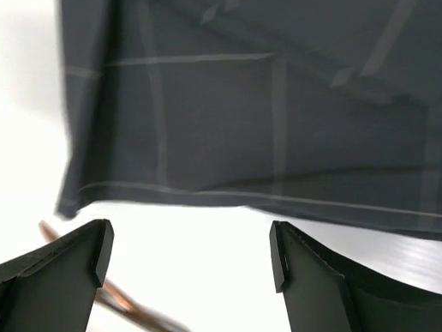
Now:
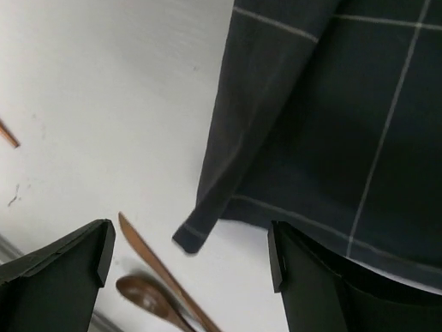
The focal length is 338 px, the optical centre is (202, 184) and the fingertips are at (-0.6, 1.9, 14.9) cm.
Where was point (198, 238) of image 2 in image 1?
[73, 206]
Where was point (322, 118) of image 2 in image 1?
[129, 118]
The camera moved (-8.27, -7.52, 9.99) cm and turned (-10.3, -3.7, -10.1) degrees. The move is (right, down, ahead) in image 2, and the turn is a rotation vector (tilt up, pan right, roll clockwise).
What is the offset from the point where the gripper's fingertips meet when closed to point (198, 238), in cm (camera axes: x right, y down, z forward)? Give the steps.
In image 1: (73, 206)
Lens distortion: small
With the camera's turn undone = (73, 206) rotated by (10.3, 3.7, 10.1) degrees = (100, 125)
Disparity in y = 125 - 238 = -113 px
Pixels from centre = 125 - 184 = -59 px
Depth = (focal length · move down - pixels from centre · move ahead) / disparity = (338 · (-7.52) - (-59) · 9.99) / (-113) = (-2541.76 - (-589.41)) / (-113) = -1952.35 / (-113) = 17.3 cm
Right of the camera = (x - centre x) · depth / focal length = (198 - 202) · 17.3 / 338 = -0.2 cm
Down from the camera = (y - centre y) · depth / focal length = (238 - 184) · 17.3 / 338 = 2.8 cm
Offset = (right, down, depth) - fingertips = (-0.2, 2.8, 17.3) - (-0.6, 1.9, 14.9) = (0.4, 0.9, 2.4) cm
If I closed now, would that point be between the fingertips? no
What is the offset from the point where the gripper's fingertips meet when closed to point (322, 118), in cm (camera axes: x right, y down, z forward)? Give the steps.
In image 1: (129, 118)
Lens distortion: small
With the camera's turn undone = (129, 118) rotated by (10.3, 3.7, 10.1) degrees = (167, 43)
Disparity in x = 167 - 322 = -155 px
Pixels from centre = 167 - 202 = -35 px
Depth = (focal length · move right - pixels from centre · move ahead) / disparity = (338 · (-8.27) - (-35) · 9.99) / (-155) = (-2795.26 - (-349.65)) / (-155) = -2445.61 / (-155) = 15.8 cm
Right of the camera = (x - centre x) · depth / focal length = (322 - 202) · 15.8 / 338 = 5.6 cm
Down from the camera = (y - centre y) · depth / focal length = (118 - 184) · 15.8 / 338 = -3.1 cm
Offset = (right, down, depth) - fingertips = (5.6, -3.1, 15.8) - (-0.6, 1.9, 14.9) = (6.2, -5.0, 0.9) cm
If I closed now, would that point be between the fingertips? no
